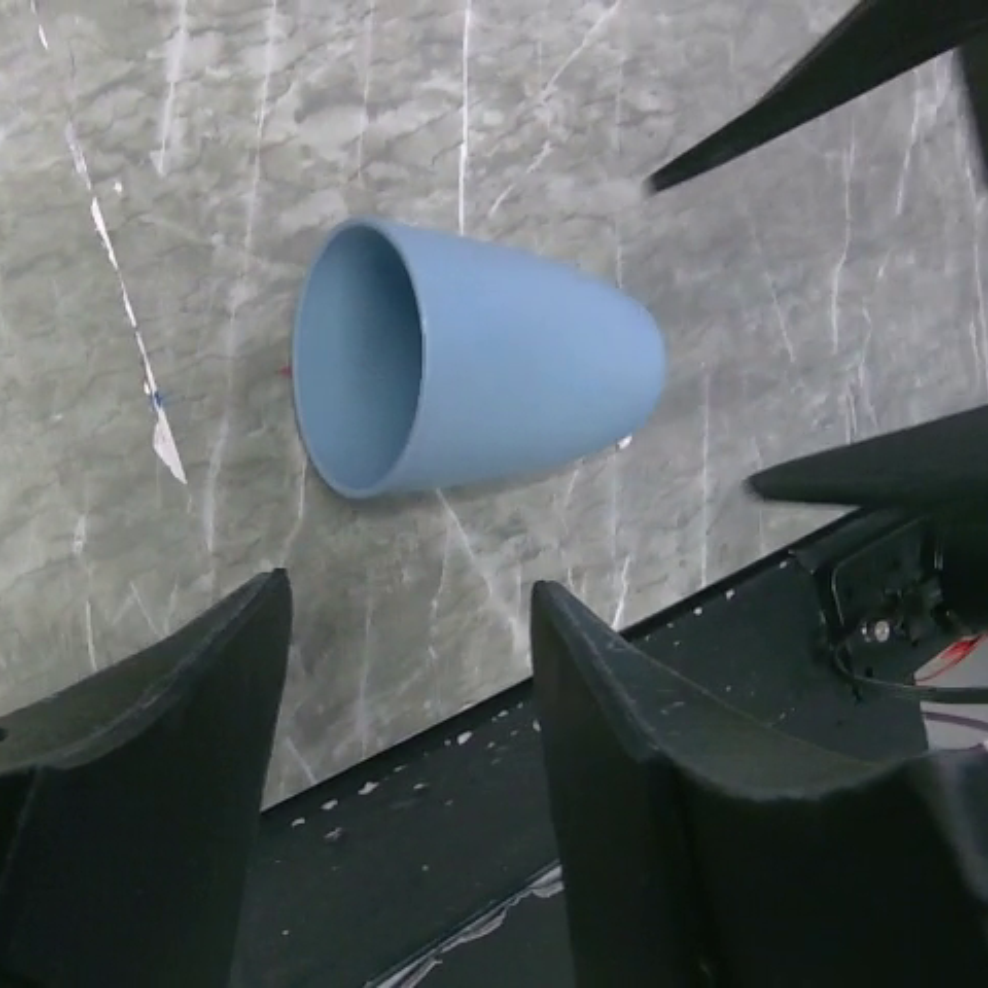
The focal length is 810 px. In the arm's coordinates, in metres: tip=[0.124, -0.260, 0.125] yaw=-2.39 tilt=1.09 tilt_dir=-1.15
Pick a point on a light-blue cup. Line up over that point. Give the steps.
Light-blue cup: pixel (457, 361)
Spot straight below the gripper: (226, 591)
Gap right in the image ≈ 0.033 m
Gap up in the image ≈ 0.058 m
Image right, in the arm's axes = (cos(yaw), sin(yaw)) = (cos(-2.39), sin(-2.39)) = (-0.731, -0.683)
Image up, in the arm's axes = (-sin(yaw), cos(yaw)) = (0.683, -0.731)
Move = gap right * image right + gap up * image up = 0.033 * (-0.731, -0.683) + 0.058 * (0.683, -0.731) = (0.015, -0.065) m
Target = tip + move = (0.124, -0.260) + (0.015, -0.065) = (0.139, -0.325) m
Length of the move = sqrt(0.015^2 + (-0.065)^2) = 0.067 m
Lined up already (within 0.02 m)? 0.067 >= 0.02, so no
